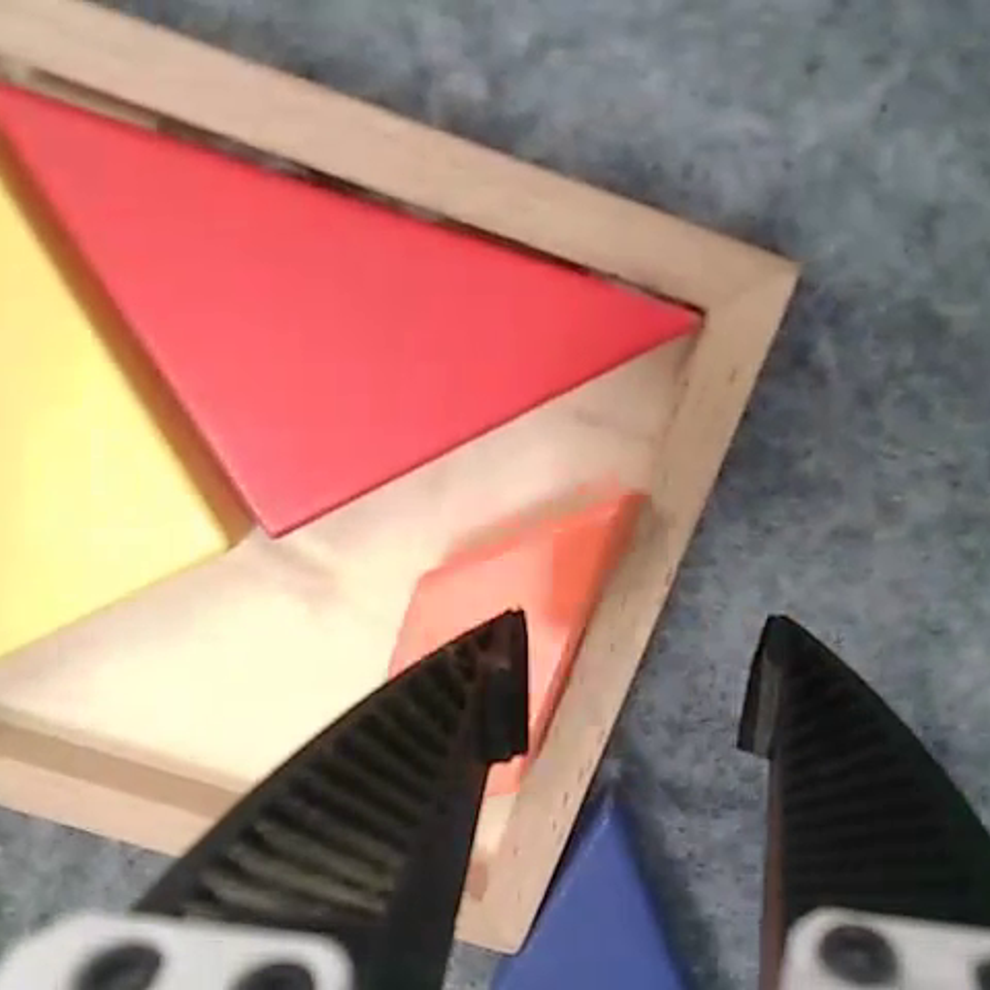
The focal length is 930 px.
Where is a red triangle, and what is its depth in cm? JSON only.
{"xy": [320, 351], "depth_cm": 12.5}
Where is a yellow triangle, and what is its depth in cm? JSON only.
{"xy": [29, 475], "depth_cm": 13.2}
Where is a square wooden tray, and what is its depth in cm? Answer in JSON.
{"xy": [720, 394], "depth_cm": 12.6}
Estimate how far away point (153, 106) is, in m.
0.119
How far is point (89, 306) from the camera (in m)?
0.126
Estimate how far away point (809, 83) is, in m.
0.123
